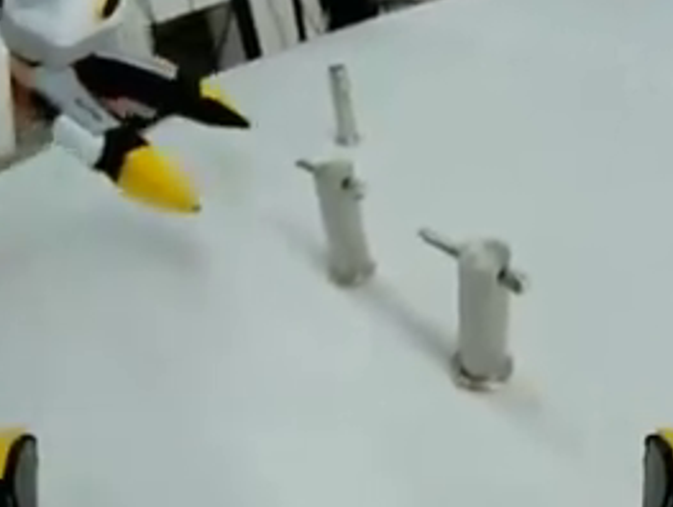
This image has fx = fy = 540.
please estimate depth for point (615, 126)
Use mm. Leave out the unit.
380
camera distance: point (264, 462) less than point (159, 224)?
yes
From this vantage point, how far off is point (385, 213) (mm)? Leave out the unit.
337
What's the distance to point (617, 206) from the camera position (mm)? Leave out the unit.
301
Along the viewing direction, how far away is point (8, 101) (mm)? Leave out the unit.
304
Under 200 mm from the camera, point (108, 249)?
no
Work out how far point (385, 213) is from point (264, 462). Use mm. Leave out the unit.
180
